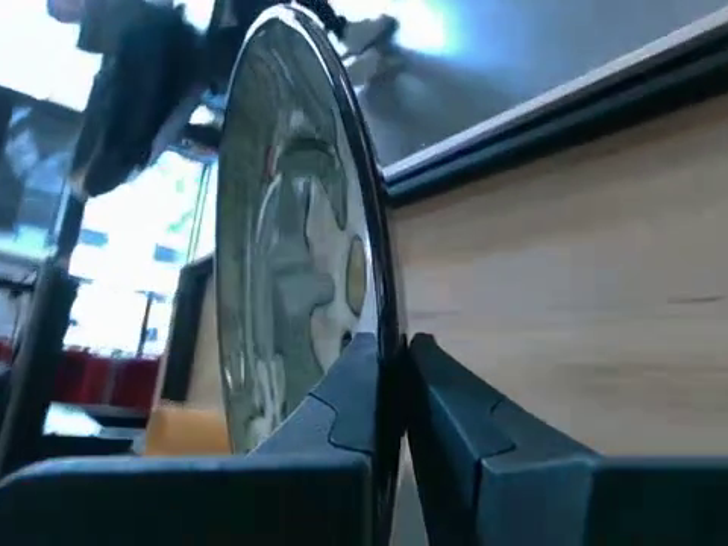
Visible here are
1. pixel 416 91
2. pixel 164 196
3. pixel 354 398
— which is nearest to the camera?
pixel 354 398

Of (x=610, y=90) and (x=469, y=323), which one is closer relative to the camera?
(x=610, y=90)

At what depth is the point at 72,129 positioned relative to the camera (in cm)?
297.0

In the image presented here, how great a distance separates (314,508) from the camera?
0.034 meters

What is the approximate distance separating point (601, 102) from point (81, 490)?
0.285 metres

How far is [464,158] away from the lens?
0.333m

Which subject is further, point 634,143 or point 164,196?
point 164,196

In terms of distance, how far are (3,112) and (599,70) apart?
3.265 metres

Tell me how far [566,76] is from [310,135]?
210mm

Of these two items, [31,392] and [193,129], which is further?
[193,129]

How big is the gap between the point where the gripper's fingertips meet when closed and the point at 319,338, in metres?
0.059

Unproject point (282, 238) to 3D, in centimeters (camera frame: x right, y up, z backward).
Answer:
(-3.1, 1.3, -18.8)

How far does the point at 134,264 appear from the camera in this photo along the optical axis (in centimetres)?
303.6

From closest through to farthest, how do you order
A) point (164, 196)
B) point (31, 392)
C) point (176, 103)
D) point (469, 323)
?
point (469, 323)
point (31, 392)
point (176, 103)
point (164, 196)

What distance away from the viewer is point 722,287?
20.5 centimetres

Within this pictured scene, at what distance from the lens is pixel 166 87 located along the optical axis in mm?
1057

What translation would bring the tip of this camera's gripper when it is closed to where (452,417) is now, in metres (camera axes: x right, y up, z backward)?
(0.005, -0.002, 0.041)

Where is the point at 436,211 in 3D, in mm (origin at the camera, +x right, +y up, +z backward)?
(53, 45, -364)

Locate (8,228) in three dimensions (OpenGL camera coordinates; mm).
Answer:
(-2089, 262, -2810)

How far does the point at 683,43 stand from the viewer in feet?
0.733

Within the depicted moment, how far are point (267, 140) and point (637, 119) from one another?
186 mm

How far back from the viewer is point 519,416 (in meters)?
0.068

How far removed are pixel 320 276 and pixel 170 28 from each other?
3.646 feet

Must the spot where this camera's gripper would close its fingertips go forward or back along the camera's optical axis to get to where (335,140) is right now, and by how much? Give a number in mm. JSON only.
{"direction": "forward", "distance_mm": 35}

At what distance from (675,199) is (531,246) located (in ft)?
0.257

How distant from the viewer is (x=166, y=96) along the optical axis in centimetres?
106.2

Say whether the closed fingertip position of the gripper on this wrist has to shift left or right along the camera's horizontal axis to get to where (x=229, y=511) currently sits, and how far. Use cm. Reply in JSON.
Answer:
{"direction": "left", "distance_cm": 1.7}
